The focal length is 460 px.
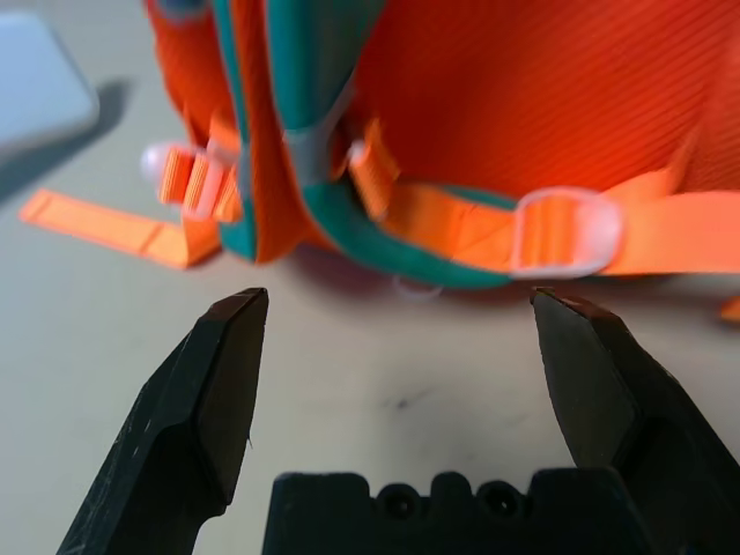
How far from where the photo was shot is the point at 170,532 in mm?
75

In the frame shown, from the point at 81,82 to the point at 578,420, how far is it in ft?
1.369

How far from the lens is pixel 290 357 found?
0.723 ft

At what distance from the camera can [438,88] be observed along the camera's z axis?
0.168 m

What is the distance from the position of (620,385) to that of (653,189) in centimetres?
10.6

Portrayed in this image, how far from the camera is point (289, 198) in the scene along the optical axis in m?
0.154

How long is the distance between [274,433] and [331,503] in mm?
150

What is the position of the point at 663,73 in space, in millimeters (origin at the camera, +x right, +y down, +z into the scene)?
(96, -66, 144)

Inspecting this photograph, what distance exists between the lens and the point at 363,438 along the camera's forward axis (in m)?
0.191

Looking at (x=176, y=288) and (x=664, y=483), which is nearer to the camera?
(x=664, y=483)

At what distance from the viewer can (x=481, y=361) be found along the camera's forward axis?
201mm

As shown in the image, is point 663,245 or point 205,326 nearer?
point 205,326

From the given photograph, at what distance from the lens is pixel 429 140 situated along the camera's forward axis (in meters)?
0.181

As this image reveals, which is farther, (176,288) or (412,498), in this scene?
(176,288)

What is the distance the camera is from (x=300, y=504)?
2.37 inches

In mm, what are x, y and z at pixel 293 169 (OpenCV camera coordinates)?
(-22, -33, 140)

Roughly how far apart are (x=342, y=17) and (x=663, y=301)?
0.183 meters
